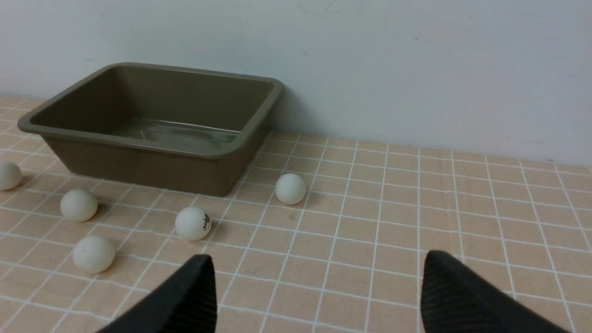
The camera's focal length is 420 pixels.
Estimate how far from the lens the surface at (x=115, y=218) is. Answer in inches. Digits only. 20.6
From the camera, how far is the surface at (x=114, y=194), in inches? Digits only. 22.0
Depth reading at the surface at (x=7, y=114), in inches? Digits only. 29.1
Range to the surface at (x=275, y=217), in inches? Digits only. 20.6
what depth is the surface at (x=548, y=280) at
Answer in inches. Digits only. 17.5
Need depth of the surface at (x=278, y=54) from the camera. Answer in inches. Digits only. 24.6
